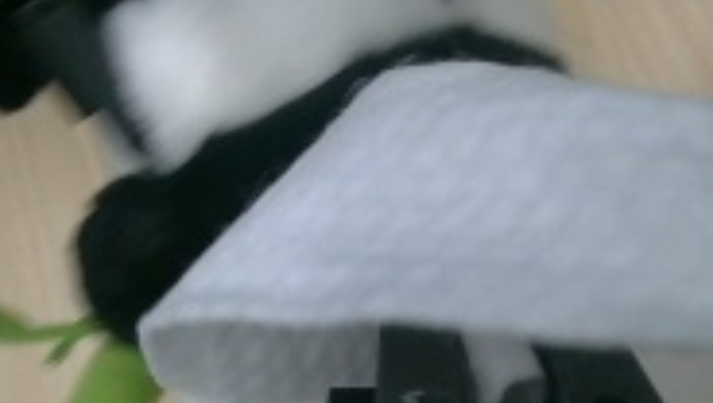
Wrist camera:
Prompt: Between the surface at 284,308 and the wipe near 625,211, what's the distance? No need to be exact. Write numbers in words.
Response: Thirty-eight millimetres

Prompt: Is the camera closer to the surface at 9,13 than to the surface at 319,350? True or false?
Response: False

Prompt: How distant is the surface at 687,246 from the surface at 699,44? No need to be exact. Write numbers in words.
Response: Two hundred twenty-eight millimetres

